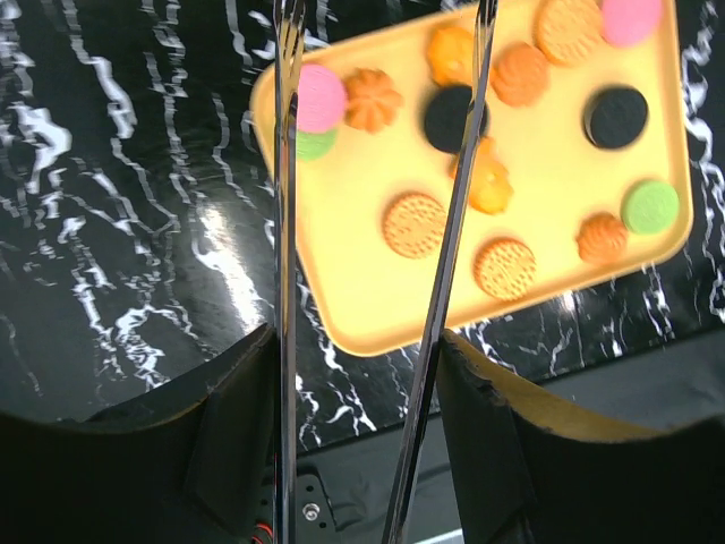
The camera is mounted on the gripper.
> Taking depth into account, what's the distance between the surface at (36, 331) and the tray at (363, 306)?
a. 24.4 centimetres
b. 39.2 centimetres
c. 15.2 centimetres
a.
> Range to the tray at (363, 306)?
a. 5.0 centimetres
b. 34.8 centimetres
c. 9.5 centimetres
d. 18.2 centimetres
b.
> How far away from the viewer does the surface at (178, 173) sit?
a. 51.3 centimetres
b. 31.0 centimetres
b.
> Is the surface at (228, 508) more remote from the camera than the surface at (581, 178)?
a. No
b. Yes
a.
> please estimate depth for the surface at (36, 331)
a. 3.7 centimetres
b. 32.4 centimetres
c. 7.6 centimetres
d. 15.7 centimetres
b.
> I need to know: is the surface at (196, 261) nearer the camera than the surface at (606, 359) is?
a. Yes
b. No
a.
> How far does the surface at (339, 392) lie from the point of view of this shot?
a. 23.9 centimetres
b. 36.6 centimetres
b.
